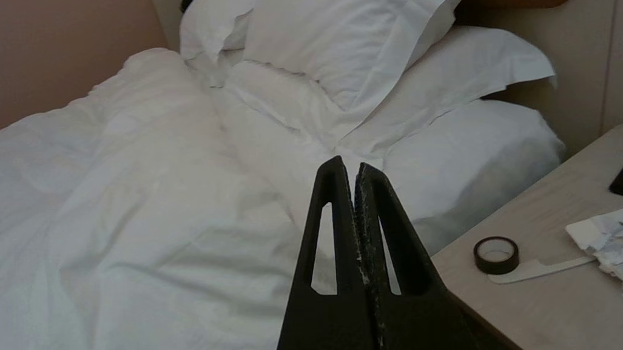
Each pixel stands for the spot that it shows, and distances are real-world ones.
(1) what is distance between the spot at column 189, row 207 and the spot at column 471, row 192
Solution: 0.414 m.
(2) Work out how far the bed at column 480, row 148 is from the camera's viewpoint.
Solution: 0.621 m.
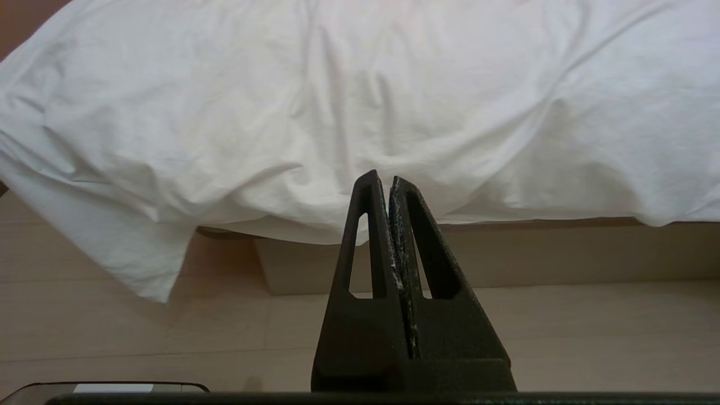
(3) what is distance between the spot at column 256, row 77 and the duvet at column 360, row 95
Solution: 0.122 m.
(4) Work out how far the duvet at column 360, row 95 is from the camera's viewpoint.
Solution: 0.420 m.
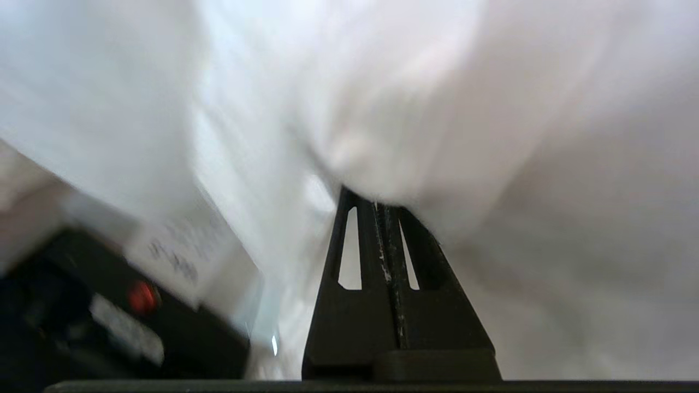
(5) what is distance between the spot at column 120, row 254 and the spot at column 156, row 297
Solution: 0.067 m.
(6) Work out how far the spot at column 96, row 291 is from the camera's viewpoint.
Solution: 0.390 m.
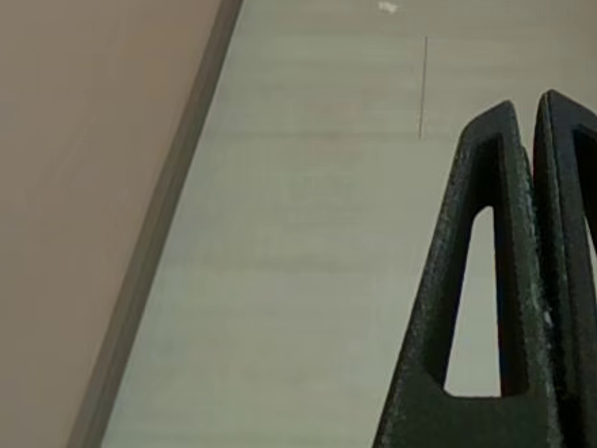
(7) what is distance between the spot at column 183, row 323 and the spot at column 410, row 35
Solution: 0.515 m.
(8) Work out how far the spot at column 30, row 84 is from the camera's viewpoint.
Solution: 0.693 m.
